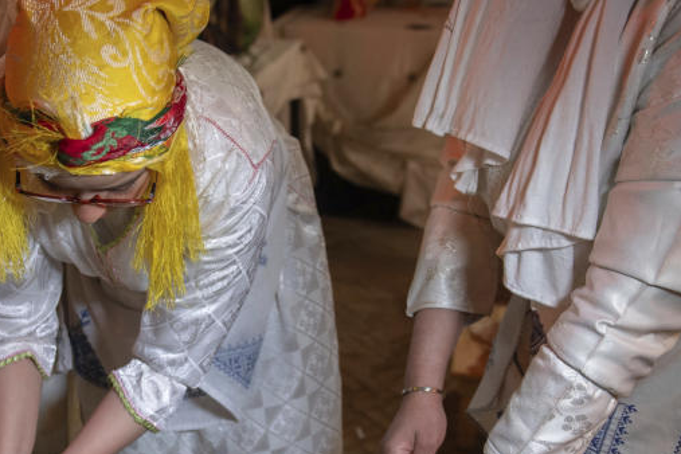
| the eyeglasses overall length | 13 centimetres. |
